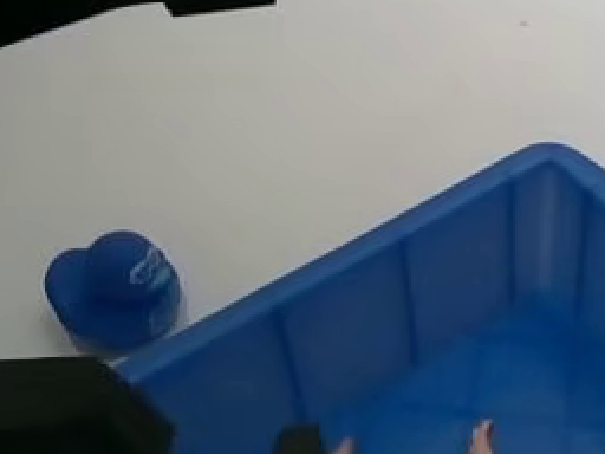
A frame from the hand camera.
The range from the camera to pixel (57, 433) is 10.2 centimeters.
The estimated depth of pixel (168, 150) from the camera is 46.6 centimeters.
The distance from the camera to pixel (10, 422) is 10.2 centimeters.
